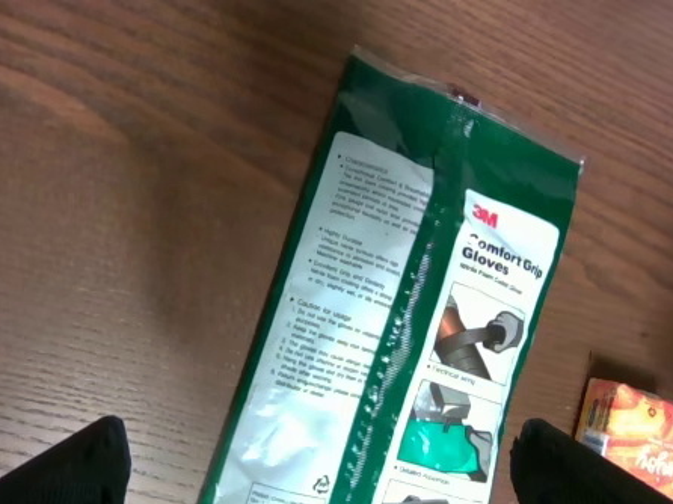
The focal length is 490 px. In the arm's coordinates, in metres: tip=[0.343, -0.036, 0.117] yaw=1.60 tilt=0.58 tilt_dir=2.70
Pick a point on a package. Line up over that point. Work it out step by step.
Package: at (355, 460)
Going straight down, the gripper lands at: (232, 364)
Gap right in the image: about 0.054 m
Gap up in the image: about -0.044 m
Image right, in the arm's axes = (cos(yaw), sin(yaw)) = (cos(1.60), sin(1.60)) = (-0.029, 1.000)
Image up, in the arm's axes = (-sin(yaw), cos(yaw)) = (-1.000, -0.029)
Move = gap right * image right + gap up * image up = 0.054 * (-0.029, 1.000) + (-0.044) * (-1.000, -0.029) = (0.042, 0.055) m
Target = tip + move = (0.343, -0.036) + (0.042, 0.055) = (0.385, 0.019) m
Length of the move = sqrt(0.042^2 + 0.055^2) = 0.069 m
Already lined up (within 0.02 m)? 0.069 >= 0.02, so no
